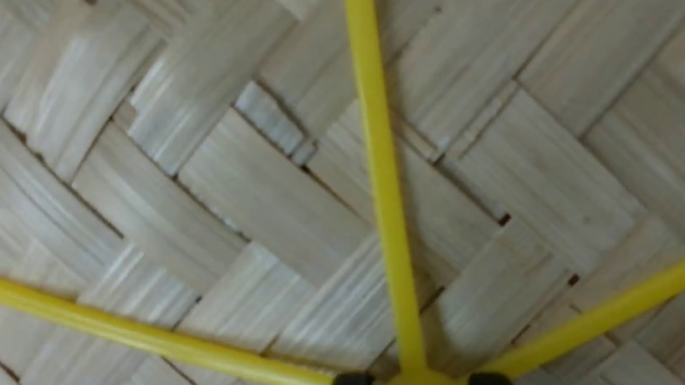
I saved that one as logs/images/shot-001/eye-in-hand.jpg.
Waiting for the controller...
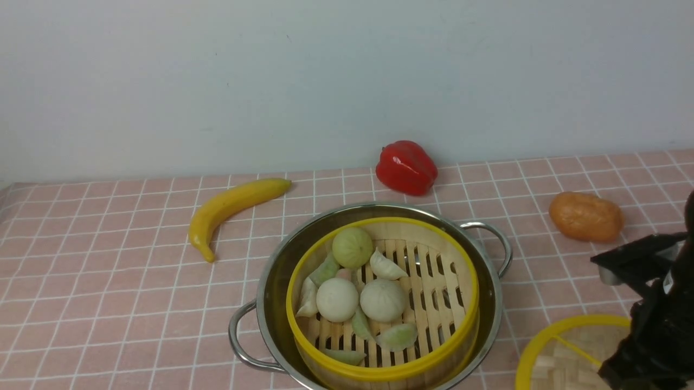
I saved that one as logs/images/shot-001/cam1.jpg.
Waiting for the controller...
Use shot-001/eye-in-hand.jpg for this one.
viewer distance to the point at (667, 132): 111 millimetres
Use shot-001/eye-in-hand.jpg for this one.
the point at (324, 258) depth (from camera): 122 millimetres
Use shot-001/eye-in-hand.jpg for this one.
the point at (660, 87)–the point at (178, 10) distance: 71 millimetres
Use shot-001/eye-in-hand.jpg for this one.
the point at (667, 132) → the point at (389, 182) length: 42 millimetres
